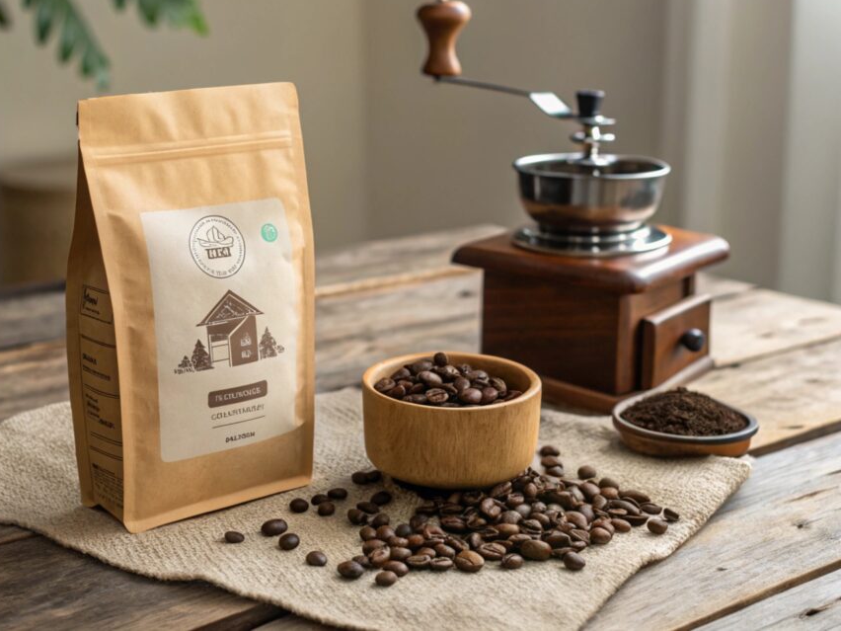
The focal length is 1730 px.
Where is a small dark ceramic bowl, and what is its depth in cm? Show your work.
Pixel: (681, 441)
Opposite edges: (617, 431), (749, 442)
Apparent size = √((749 − 617)² + (442 − 431)²) = 132 px
True size ≈ 7.3 cm
Depth = focal length × true size ÷ apparent size = 1730 × 7.3 ÷ 132 = 95.7 cm
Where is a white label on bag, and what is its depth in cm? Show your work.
Pixel: (223, 326)
Opposite edges: (223, 204), (223, 449)
Apparent size = 449 − 204 = 245 px
True size ≈ 12.5 cm
Depth = focal length × true size ÷ apparent size = 1730 × 12.5 ÷ 245 = 88.3 cm
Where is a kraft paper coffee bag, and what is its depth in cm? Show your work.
Pixel: (191, 302)
Opposite edges: (182, 517), (196, 90)
Apparent size = √((196 − 182)² + (517 − 90)²) = 427 px
True size ≈ 21.7 cm
Depth = focal length × true size ÷ apparent size = 1730 × 21.7 ÷ 427 = 87.9 cm
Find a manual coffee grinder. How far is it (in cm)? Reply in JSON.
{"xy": [583, 258], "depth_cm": 105.1}
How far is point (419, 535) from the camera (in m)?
0.849
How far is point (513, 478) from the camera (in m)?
0.909
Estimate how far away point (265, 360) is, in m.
0.894
